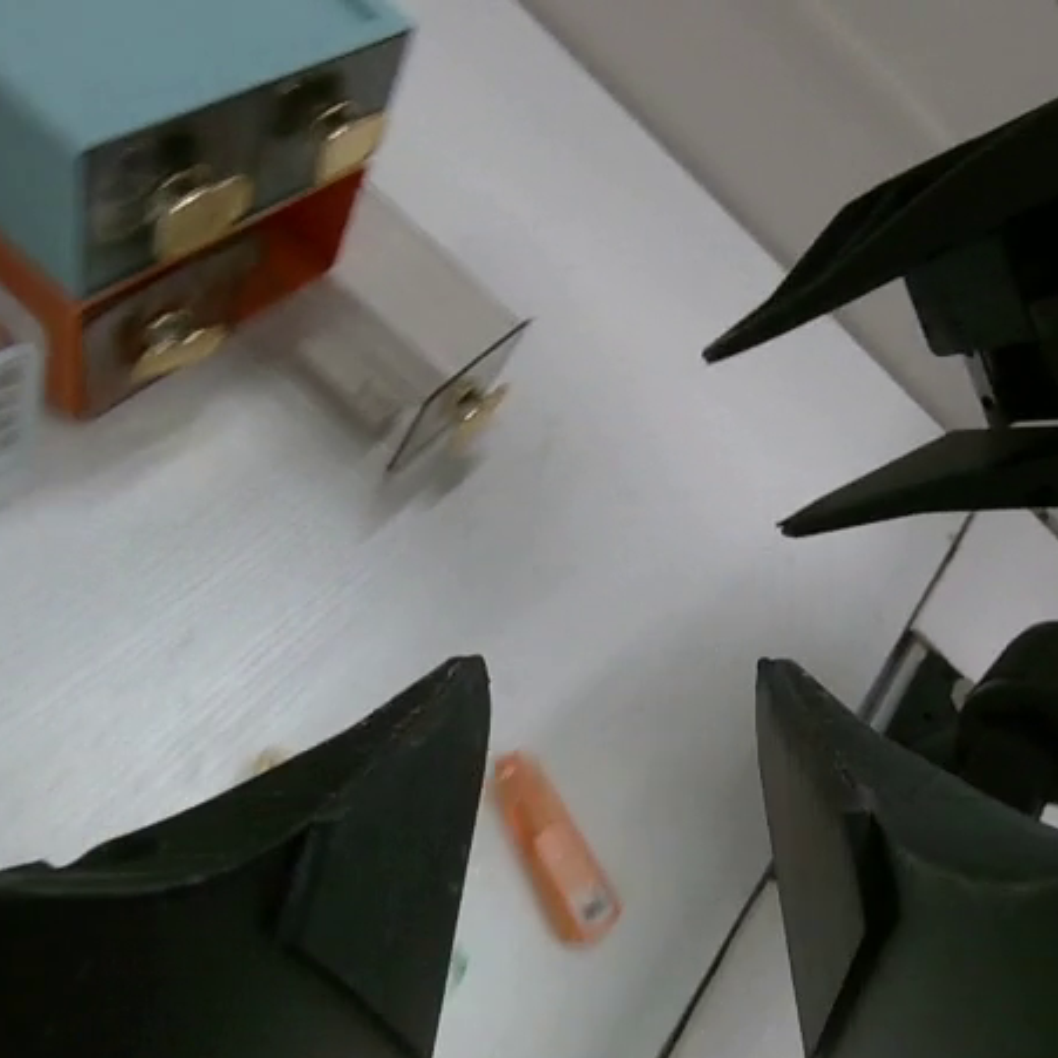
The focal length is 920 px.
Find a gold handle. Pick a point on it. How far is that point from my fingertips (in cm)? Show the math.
Where the fingertips would meet: pixel (615, 676), depth ≈ 14.9 cm
Gold handle: pixel (350, 134), depth ≈ 37.1 cm
Ahead = object depth - fingertip depth = 37.1 - 14.9 = 22.2 cm
Right of the fingertips ≈ -11.7 cm
Down from the fingertips ≈ -19.6 cm
Total distance = sqrt(ahead^2 + right^2 + down^2) = sqrt(22.2^2 + (-11.7)^2 + (-19.6)^2) = 31.8 cm
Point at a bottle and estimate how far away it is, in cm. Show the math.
Location: (580, 901)
Opposite edges: (497, 761), (600, 937)
Span in pixels = sqrt((600 - 497)^2 + (937 - 761)^2) = 204 px
True span ≈ 8.6 cm
Distance = focal length * true span / span in pixels = 920 * 8.6 / 204 = 38.8 cm
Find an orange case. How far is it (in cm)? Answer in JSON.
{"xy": [299, 235], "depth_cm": 42.7}
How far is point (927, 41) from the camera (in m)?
0.57
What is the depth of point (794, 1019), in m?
0.42
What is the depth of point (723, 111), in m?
0.67
